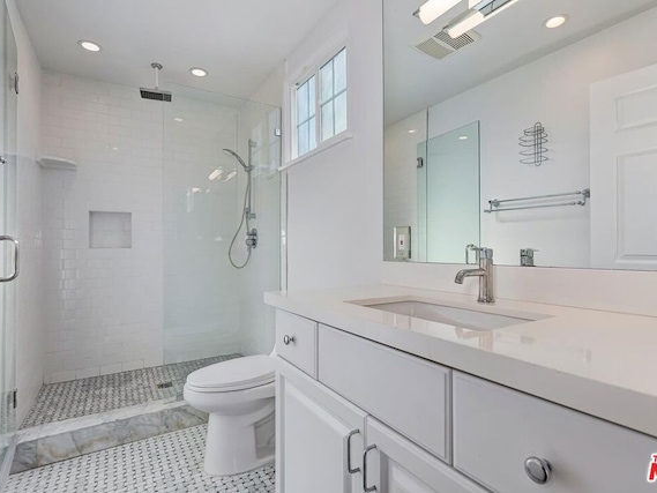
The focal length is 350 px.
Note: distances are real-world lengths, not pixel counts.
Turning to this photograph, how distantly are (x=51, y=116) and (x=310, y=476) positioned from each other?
330 centimetres

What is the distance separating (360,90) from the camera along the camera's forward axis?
1.77 meters

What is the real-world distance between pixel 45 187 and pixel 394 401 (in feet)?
10.6

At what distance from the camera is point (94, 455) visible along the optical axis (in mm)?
1913

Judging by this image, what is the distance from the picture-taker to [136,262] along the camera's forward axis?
312 centimetres

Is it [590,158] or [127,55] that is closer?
[590,158]

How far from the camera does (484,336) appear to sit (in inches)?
24.8

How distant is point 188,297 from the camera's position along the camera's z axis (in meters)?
2.76

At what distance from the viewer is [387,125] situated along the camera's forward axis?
1608 mm

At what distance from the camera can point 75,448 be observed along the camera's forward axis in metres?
1.91

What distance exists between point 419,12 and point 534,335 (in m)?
1.46

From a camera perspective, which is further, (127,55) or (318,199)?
(127,55)

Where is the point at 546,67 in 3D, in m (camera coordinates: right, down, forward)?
(0.67, -0.55, 1.05)

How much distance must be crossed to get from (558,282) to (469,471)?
66 cm

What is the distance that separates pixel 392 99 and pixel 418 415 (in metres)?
1.37

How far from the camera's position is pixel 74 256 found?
2895 millimetres

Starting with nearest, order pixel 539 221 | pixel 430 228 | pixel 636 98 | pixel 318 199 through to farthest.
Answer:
pixel 636 98, pixel 539 221, pixel 430 228, pixel 318 199

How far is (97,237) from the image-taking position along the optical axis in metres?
3.01

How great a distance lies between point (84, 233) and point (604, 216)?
11.2 ft

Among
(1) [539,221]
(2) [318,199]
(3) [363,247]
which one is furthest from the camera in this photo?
(2) [318,199]

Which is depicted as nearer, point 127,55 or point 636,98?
point 636,98

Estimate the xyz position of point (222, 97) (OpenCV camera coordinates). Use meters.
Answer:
(-0.86, -1.20, 2.82)

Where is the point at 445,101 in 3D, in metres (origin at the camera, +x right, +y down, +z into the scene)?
(0.47, -0.59, 1.40)
